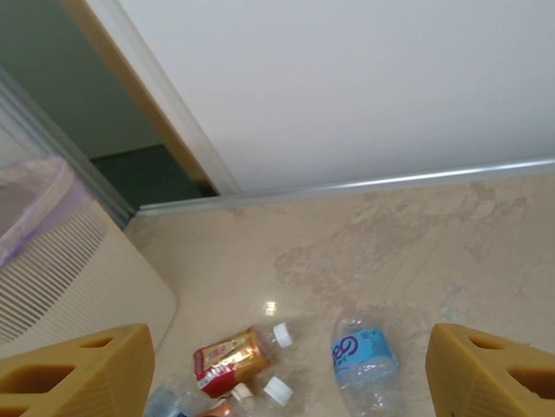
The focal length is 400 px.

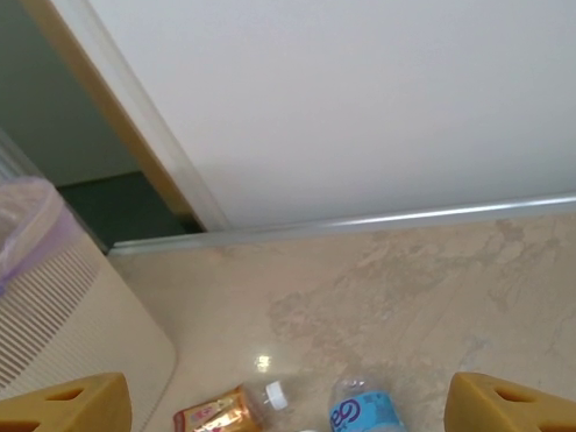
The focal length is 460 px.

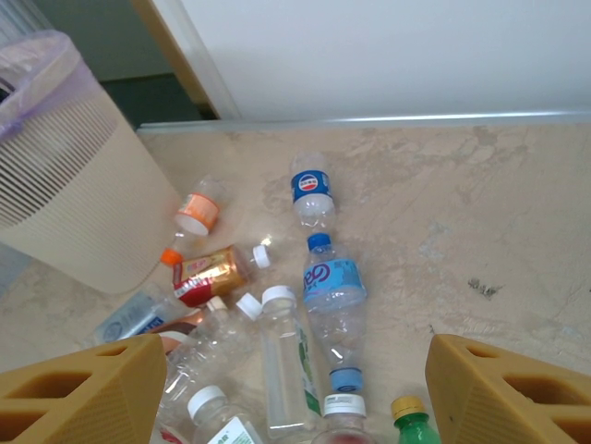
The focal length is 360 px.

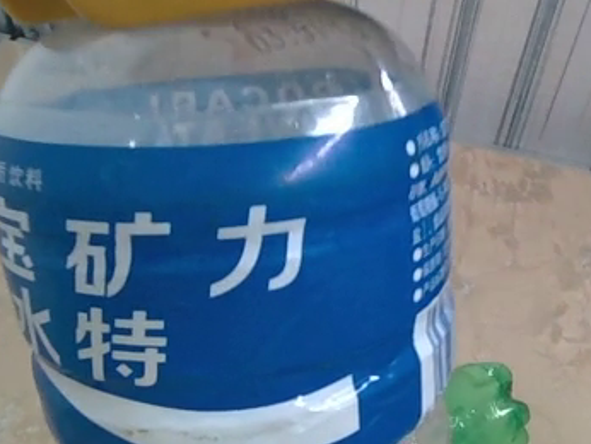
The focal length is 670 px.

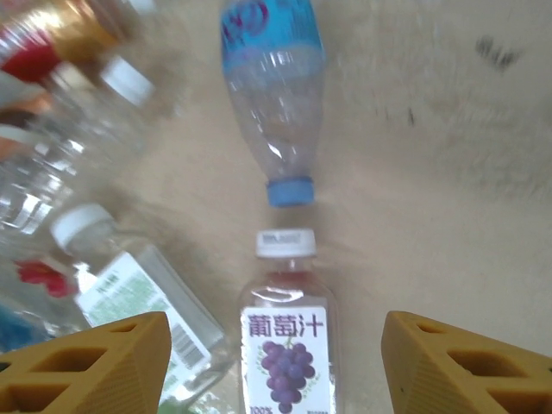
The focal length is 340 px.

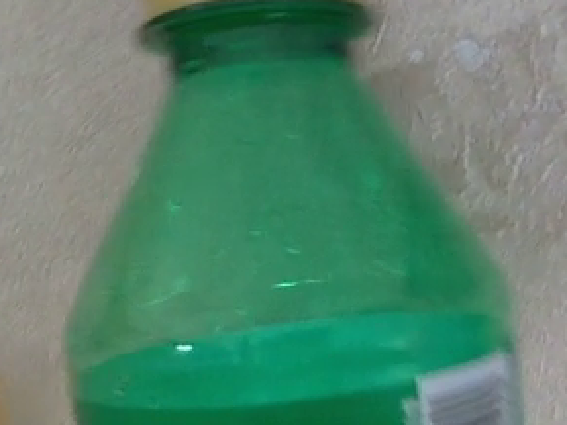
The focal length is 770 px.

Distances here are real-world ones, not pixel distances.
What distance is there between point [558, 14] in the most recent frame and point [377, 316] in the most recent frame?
7.7 centimetres
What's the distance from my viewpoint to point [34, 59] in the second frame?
267.8 centimetres
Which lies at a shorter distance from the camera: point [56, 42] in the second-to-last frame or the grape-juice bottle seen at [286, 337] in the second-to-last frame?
the grape-juice bottle seen at [286, 337] in the second-to-last frame
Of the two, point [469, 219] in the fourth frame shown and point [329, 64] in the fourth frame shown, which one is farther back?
point [469, 219] in the fourth frame shown
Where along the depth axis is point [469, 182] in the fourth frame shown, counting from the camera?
60.2 centimetres
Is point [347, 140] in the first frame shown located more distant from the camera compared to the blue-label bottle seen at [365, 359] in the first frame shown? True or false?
true
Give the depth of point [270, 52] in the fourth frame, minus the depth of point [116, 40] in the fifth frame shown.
-19.6 centimetres
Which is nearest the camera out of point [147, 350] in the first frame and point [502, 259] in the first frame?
point [147, 350] in the first frame
